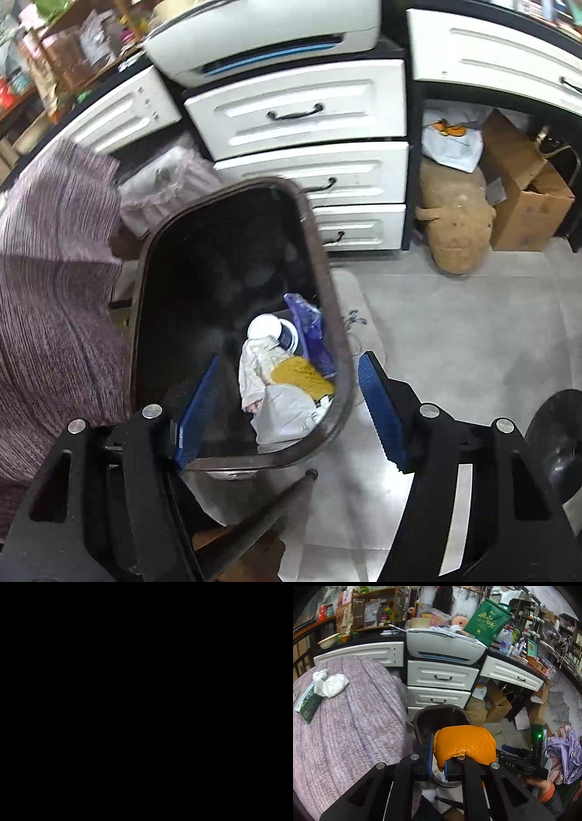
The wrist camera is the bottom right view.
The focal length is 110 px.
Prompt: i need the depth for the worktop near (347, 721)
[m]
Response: I'd estimate 0.150 m.

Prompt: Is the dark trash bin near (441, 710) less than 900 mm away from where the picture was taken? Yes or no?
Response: Yes

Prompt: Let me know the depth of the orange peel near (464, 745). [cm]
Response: Roughly 8.3 cm from the viewpoint.

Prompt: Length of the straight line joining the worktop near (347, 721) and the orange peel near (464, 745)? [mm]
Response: roughly 197 mm

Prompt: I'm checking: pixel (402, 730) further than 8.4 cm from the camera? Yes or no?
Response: Yes

